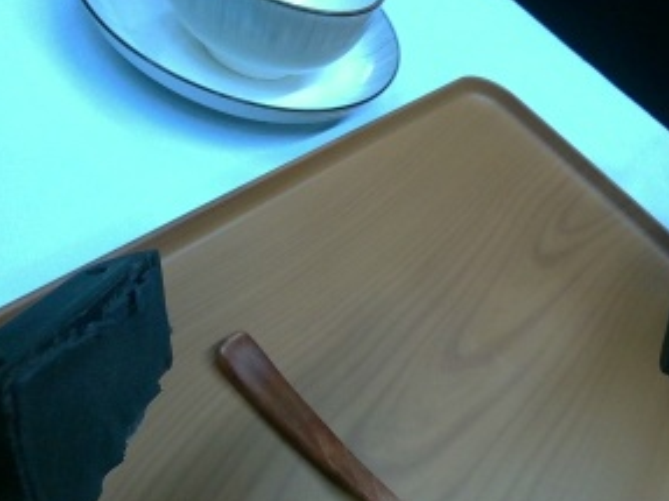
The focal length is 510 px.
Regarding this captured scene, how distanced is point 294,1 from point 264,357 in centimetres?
21.1

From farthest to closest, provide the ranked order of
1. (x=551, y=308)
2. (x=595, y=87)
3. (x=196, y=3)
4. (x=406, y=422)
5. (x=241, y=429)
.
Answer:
(x=595, y=87) → (x=551, y=308) → (x=196, y=3) → (x=406, y=422) → (x=241, y=429)

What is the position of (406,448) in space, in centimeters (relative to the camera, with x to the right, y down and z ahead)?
(2.9, 7.8, 19.8)

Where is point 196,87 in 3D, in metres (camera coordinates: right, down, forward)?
(-0.061, -0.073, 0.231)

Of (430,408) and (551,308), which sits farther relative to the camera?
(551,308)

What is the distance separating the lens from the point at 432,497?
0.19 meters

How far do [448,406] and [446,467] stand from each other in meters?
0.03

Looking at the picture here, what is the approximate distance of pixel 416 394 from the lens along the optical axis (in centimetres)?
21.2

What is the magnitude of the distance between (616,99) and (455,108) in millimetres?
214

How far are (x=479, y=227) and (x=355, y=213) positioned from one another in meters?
0.08

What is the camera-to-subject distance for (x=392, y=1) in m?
0.41

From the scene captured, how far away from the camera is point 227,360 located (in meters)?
0.19

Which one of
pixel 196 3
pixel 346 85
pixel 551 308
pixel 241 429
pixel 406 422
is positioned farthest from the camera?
pixel 346 85

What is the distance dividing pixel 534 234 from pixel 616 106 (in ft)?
0.77

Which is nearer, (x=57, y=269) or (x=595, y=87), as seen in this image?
(x=57, y=269)

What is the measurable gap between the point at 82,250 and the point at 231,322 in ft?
0.21

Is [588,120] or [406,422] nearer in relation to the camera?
[406,422]

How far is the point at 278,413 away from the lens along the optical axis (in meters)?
0.18

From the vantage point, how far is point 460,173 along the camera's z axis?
0.31 m

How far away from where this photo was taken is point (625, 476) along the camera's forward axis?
22.4 centimetres

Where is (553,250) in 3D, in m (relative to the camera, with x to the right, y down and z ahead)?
(0.132, 0.000, 0.297)

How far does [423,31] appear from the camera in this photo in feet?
1.30

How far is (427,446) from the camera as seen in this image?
0.658 ft
